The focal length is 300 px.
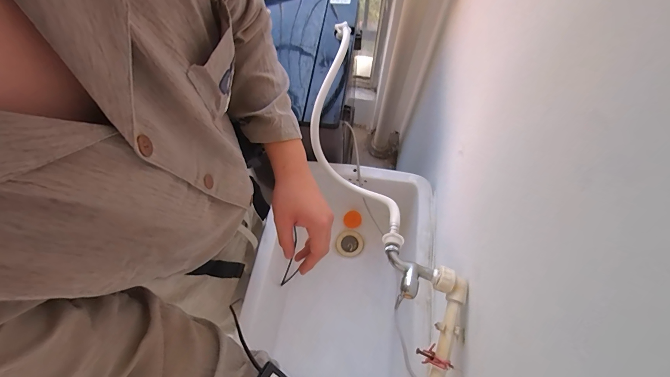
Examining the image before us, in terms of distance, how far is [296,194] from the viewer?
0.427 m

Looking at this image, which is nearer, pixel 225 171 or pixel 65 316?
pixel 65 316

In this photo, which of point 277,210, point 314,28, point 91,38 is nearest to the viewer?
point 91,38

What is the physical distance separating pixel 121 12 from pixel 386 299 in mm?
837

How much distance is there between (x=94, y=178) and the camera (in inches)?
7.86

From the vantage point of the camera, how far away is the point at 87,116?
192mm

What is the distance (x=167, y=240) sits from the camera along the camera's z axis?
1.024ft

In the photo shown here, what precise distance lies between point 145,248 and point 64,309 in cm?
7.3

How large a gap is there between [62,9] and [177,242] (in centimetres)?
22.6

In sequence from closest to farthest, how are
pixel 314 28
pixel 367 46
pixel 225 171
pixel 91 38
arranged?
pixel 91 38 → pixel 225 171 → pixel 314 28 → pixel 367 46

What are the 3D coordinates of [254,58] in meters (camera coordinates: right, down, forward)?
(-0.110, -0.179, 0.416)

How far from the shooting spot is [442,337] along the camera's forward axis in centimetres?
45.0

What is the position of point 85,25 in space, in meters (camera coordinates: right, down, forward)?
(-0.139, -0.091, 0.169)

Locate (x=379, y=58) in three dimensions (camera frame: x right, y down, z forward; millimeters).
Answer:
(201, -593, 1380)

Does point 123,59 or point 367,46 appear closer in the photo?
point 123,59

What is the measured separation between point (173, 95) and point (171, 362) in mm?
293

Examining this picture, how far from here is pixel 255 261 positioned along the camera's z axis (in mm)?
722

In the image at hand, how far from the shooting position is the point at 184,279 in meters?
0.561

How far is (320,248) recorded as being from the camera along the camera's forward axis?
0.440 metres

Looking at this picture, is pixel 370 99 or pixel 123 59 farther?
pixel 370 99

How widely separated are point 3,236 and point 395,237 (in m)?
0.451

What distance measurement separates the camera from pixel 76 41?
0.547ft

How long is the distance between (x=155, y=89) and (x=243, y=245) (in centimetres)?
57.0
